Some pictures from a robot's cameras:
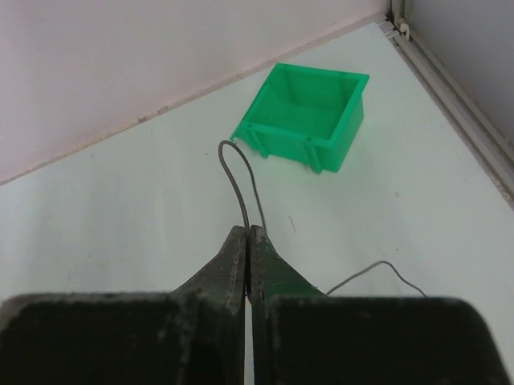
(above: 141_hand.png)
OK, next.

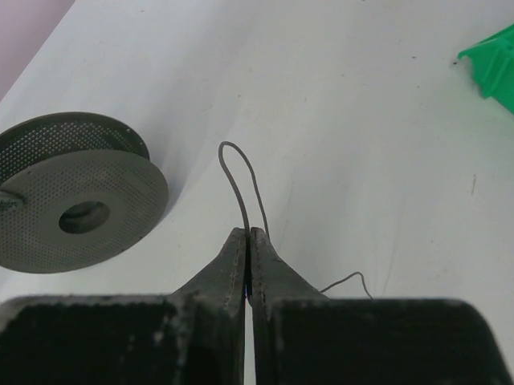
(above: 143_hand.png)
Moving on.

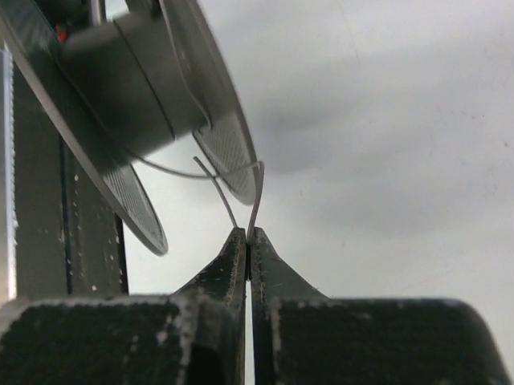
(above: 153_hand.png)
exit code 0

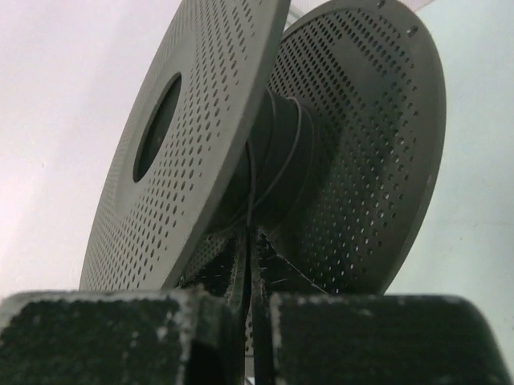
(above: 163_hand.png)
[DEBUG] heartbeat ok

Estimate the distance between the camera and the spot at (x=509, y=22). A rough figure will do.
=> about 434 millimetres
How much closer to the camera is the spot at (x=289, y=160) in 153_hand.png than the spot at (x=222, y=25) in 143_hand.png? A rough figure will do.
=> 213 millimetres
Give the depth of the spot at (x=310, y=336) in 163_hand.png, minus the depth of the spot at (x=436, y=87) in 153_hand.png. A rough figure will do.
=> -387 millimetres
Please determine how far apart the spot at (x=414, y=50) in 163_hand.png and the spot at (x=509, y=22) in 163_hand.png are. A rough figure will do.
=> about 426 millimetres
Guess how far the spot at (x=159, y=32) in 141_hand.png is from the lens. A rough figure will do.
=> about 565 millimetres
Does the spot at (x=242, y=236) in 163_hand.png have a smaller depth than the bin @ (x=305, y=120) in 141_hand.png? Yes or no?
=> yes
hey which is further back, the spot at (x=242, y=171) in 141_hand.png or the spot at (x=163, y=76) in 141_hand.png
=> the spot at (x=163, y=76) in 141_hand.png
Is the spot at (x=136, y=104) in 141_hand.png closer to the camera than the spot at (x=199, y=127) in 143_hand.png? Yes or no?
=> no
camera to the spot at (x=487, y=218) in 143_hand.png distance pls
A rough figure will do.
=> about 373 millimetres
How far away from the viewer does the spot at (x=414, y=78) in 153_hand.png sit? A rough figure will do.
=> about 422 millimetres
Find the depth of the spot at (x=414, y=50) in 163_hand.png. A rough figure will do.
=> about 131 millimetres
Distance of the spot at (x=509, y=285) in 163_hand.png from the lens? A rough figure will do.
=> about 310 millimetres
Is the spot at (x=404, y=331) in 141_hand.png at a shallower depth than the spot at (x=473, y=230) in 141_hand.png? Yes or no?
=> yes
